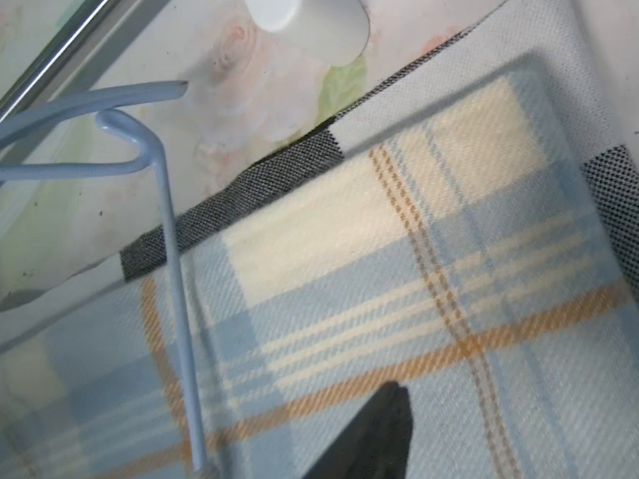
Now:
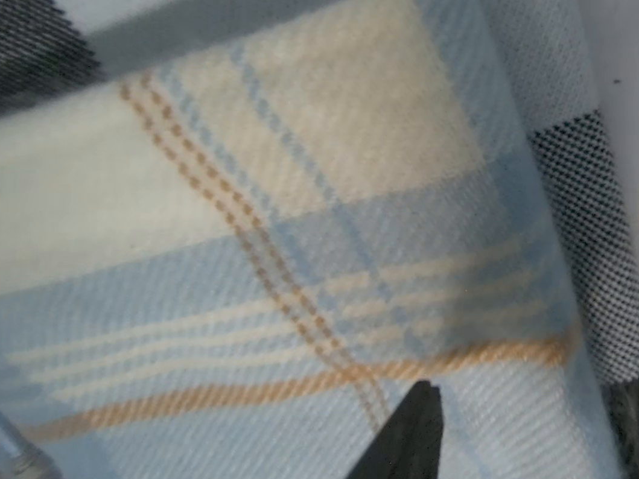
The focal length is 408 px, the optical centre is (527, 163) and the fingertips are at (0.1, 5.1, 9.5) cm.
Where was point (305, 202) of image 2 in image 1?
[447, 207]
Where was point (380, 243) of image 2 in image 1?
[488, 227]
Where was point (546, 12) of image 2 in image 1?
[582, 93]
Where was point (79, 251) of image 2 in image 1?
[323, 259]
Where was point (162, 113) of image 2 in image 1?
[385, 161]
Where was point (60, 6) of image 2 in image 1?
[337, 140]
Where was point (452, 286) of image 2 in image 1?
[531, 253]
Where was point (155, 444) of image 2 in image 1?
[326, 431]
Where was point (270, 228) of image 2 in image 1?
[427, 227]
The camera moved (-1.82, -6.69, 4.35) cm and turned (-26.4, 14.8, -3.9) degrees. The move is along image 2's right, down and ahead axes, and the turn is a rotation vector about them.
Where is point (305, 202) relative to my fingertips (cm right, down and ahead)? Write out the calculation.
Match in image 1: (447, 207)
Lens distortion: small
Without the rotation = (447, 207) rotated by (26.4, -14.8, 3.9) degrees = (321, -5)
Parallax in y = -5 - 202 = -207 px
Pixels from centre = -5 - 163 = -168 px
Depth = (focal length · move down - pixels from centre · move ahead) / parallax = (408 · (-6.69) - (-168) · 4.35) / (-207) = (-2729.52 - (-730.8)) / (-207) = -1998.72 / (-207) = 9.7 cm
Right of the camera = (x - centre x) · depth / focal length = (305 - 527) · 9.7 / 408 = -5.3 cm
Down from the camera = (y - centre y) · depth / focal length = (202 - 163) · 9.7 / 408 = 0.9 cm
From the fingertips = (right, down, depth) - fingertips = (-5.3, 0.9, 9.7) - (0.1, 5.1, 9.5) = (-5.4, -4.2, 0.2) cm
Between the fingers? no
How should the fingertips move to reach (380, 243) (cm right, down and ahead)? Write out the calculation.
Match in image 1: (488, 227)
Lens distortion: small
Without the rotation = (488, 227) rotated by (26.4, -14.8, 3.9) degrees = (373, 24)
Parallax in y = 24 - 243 = -219 px
Pixels from centre = 24 - 163 = -139 px
Depth = (focal length · move down - pixels from centre · move ahead) / parallax = (408 · (-6.69) - (-139) · 4.35) / (-219) = (-2729.52 - (-604.65)) / (-219) = -2124.87 / (-219) = 9.7 cm
Right of the camera = (x - centre x) · depth / focal length = (380 - 527) · 9.7 / 408 = -3.5 cm
Down from the camera = (y - centre y) · depth / focal length = (243 - 163) · 9.7 / 408 = 1.9 cm
From the fingertips = (right, down, depth) - fingertips = (-3.5, 1.9, 9.7) - (0.1, 5.1, 9.5) = (-3.6, -3.2, 0.2) cm
Between the fingers? no
